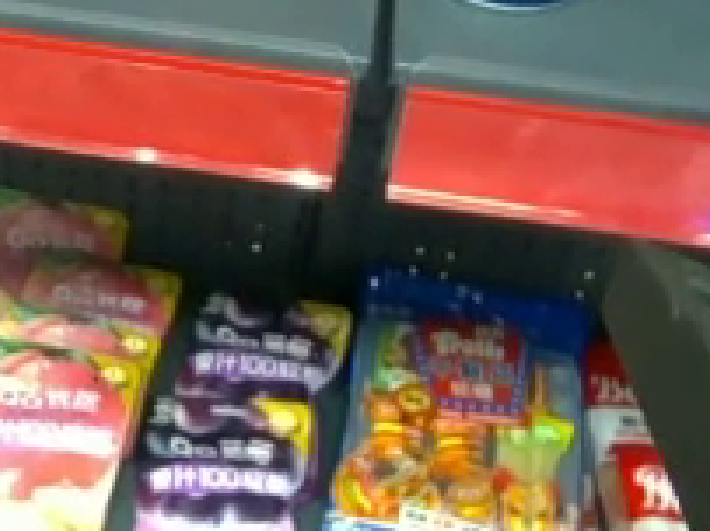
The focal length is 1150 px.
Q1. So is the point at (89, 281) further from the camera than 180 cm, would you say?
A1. no

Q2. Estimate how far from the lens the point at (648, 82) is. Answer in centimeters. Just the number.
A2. 43

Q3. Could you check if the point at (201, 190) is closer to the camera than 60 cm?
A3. no

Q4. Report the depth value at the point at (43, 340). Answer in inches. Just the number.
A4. 30

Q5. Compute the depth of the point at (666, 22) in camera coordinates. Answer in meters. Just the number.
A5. 0.47

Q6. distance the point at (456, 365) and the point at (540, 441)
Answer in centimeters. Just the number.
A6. 7

